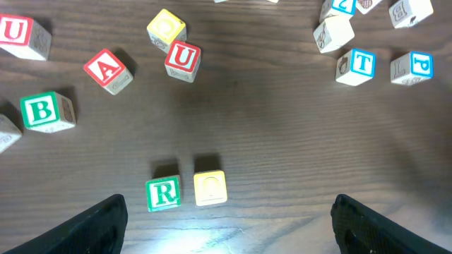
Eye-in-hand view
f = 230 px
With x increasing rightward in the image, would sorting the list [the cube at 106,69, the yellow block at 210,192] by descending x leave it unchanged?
No
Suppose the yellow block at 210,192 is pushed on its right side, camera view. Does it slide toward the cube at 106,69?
Yes
